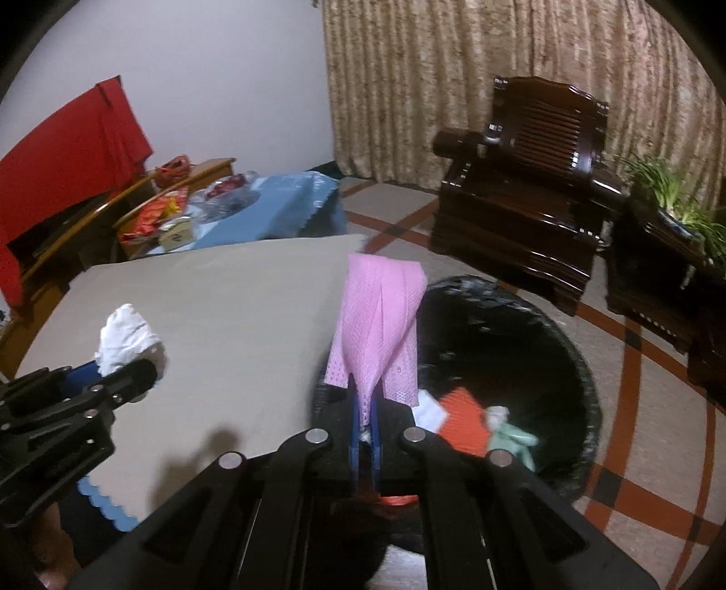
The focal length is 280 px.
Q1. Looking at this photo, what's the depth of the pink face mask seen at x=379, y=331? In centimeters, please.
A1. 11.6 cm

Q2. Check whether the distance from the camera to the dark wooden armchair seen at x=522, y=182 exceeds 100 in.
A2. No

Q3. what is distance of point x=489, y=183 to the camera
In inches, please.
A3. 48.5 in

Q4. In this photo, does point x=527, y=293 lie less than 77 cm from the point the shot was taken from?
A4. No

